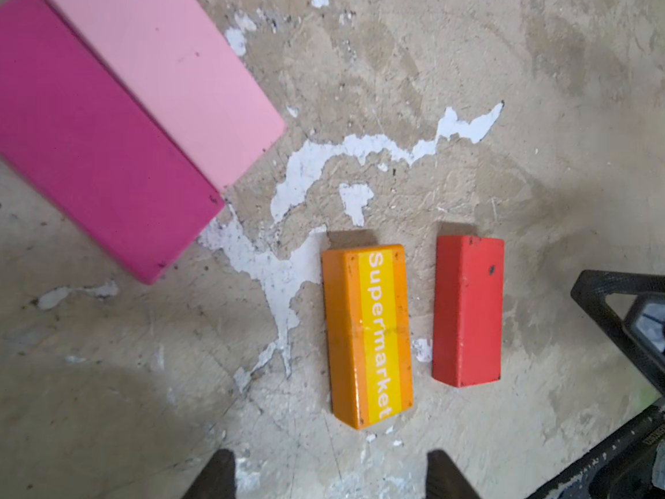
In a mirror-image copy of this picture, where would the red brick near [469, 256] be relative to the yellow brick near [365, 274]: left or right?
Left.
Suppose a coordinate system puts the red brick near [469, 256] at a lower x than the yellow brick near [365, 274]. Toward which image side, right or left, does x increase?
Left.
